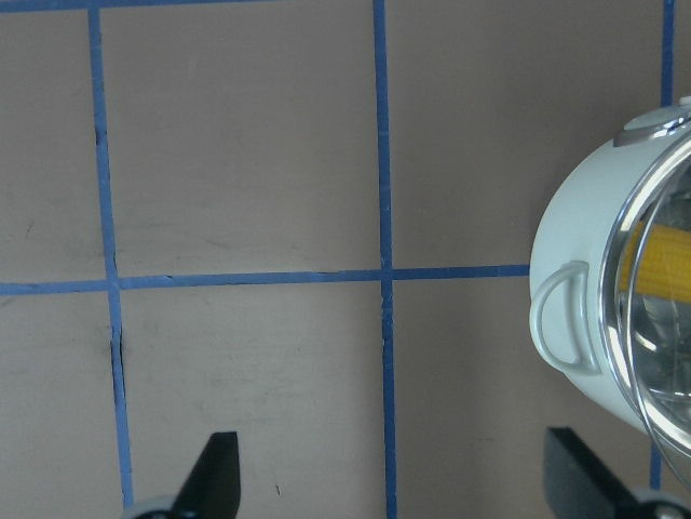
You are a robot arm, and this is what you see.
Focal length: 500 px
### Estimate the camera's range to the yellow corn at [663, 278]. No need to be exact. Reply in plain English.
35 cm.

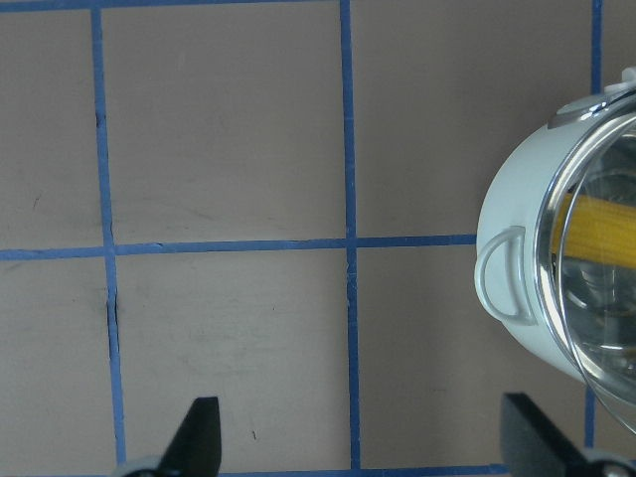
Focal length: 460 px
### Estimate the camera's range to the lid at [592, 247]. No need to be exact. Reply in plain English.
37 cm.

